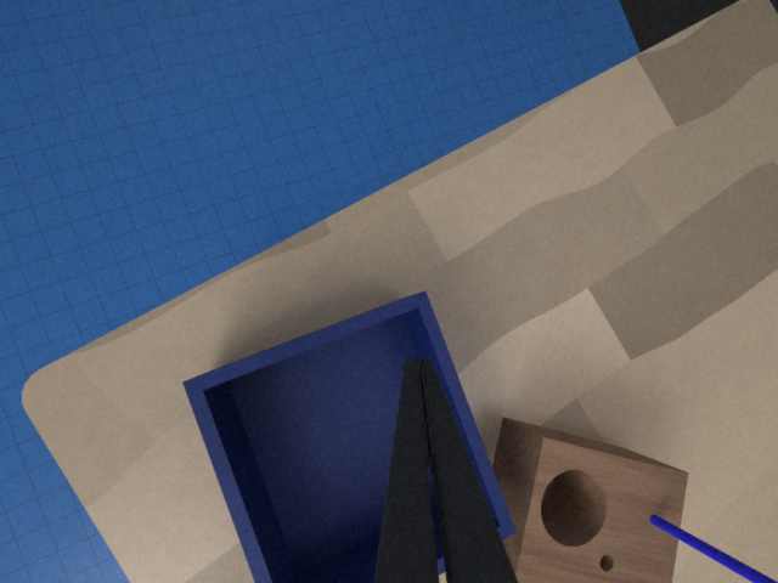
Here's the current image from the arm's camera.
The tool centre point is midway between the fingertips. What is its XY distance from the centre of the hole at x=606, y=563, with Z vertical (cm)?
15

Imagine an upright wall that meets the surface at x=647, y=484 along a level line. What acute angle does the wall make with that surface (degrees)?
90

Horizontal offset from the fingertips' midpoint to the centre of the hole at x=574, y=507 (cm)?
12

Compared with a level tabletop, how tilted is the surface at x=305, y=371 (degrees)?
0

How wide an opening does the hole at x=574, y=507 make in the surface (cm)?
4

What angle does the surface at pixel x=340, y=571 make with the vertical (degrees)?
0

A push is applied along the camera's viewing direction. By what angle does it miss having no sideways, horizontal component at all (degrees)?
12

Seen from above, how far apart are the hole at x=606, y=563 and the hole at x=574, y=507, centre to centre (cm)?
3

